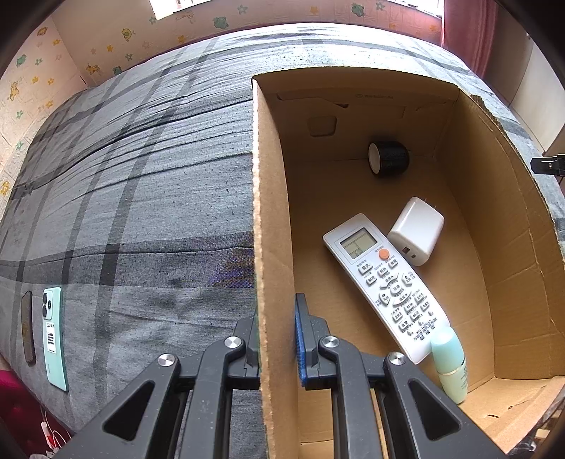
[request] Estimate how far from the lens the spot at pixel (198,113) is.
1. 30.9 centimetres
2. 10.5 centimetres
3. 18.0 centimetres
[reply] 1
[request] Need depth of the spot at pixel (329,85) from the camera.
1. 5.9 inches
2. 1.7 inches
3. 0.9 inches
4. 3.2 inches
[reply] 1
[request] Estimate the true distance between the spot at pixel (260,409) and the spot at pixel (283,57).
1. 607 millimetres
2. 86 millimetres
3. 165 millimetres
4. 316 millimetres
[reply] 1
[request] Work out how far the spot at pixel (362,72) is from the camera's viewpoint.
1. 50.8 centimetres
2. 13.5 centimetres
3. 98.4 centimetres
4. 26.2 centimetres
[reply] 2
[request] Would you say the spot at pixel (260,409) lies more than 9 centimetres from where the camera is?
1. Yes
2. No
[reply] 1
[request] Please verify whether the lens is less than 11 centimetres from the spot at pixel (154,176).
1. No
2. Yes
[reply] 1
